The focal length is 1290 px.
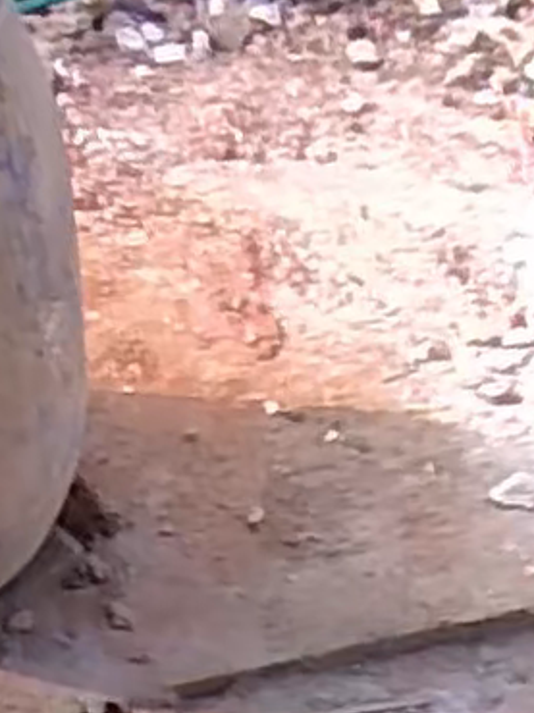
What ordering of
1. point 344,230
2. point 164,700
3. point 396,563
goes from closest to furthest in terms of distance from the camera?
point 164,700, point 396,563, point 344,230

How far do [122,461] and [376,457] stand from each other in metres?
0.362

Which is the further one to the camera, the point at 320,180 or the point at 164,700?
the point at 320,180

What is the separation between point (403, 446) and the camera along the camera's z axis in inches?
71.49

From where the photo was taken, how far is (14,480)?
4.173ft

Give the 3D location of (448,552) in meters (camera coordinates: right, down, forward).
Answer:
(0.239, 0.259, 1.723)

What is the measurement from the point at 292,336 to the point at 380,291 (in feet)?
0.559

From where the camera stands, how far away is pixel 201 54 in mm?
2161

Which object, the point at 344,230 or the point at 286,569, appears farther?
the point at 344,230

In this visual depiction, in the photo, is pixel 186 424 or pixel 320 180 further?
pixel 320 180

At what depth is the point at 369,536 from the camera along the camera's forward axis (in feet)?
5.636

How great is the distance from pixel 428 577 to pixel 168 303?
52.9 cm

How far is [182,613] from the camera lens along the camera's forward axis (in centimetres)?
158.1

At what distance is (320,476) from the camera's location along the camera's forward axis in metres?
1.758

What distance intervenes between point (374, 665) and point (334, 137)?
0.883m

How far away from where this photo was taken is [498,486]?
5.908 ft

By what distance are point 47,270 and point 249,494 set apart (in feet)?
2.024

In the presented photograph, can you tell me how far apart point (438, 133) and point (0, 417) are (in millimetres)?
1185

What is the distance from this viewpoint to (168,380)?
1797mm

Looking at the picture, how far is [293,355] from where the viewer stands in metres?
1.858

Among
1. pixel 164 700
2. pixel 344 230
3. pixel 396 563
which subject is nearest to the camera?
pixel 164 700

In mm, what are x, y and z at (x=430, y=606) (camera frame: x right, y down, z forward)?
(212, 321, 1667)

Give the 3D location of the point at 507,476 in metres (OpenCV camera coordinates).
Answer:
(0.329, 0.168, 1.816)
